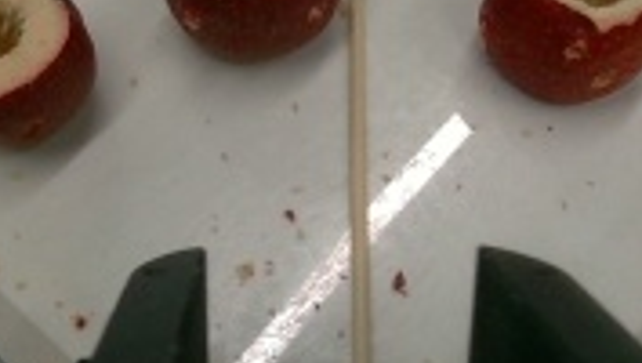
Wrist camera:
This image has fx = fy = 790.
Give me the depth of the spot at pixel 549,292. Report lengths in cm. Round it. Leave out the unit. 8
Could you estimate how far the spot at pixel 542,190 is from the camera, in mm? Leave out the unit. 137
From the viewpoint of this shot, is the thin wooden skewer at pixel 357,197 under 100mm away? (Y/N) N
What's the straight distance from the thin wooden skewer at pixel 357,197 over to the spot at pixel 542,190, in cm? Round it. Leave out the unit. 3
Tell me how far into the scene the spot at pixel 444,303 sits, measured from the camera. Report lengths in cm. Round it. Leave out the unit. 13
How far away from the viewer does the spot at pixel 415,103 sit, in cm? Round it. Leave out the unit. 14
